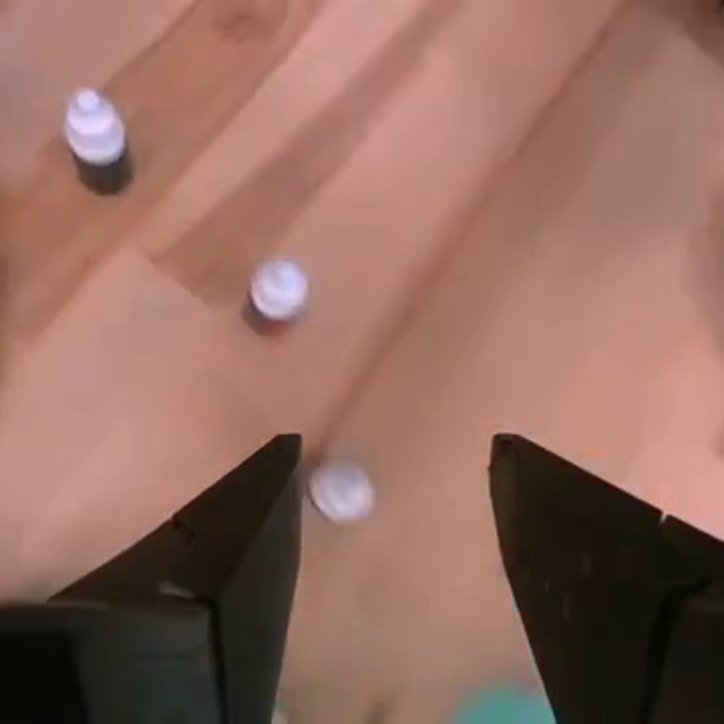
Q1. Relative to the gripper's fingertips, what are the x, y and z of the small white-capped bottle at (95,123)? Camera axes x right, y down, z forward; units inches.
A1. -3.5, -3.6, 3.5

